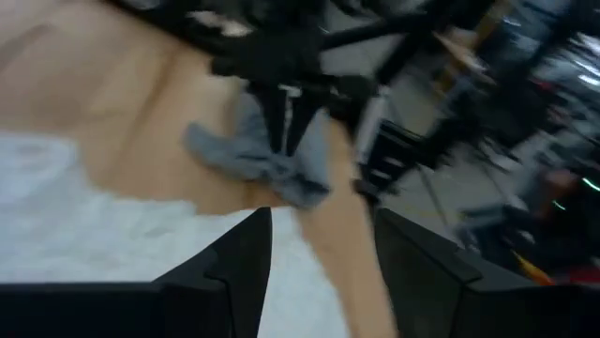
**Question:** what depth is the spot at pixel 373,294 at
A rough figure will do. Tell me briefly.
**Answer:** 36 cm.

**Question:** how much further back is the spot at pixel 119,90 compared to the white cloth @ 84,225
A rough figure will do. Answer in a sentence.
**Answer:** It's 11 cm deeper.

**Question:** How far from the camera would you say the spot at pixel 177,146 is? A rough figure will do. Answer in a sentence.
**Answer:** The depth is 35 cm.

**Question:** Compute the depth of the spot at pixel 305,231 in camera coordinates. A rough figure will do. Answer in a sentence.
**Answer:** The depth is 37 cm.

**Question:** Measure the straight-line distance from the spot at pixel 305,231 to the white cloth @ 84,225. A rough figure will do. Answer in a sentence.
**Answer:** That's roughly 22 cm.

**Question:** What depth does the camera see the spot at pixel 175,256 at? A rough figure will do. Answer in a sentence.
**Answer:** The camera is 26 cm from the spot at pixel 175,256.

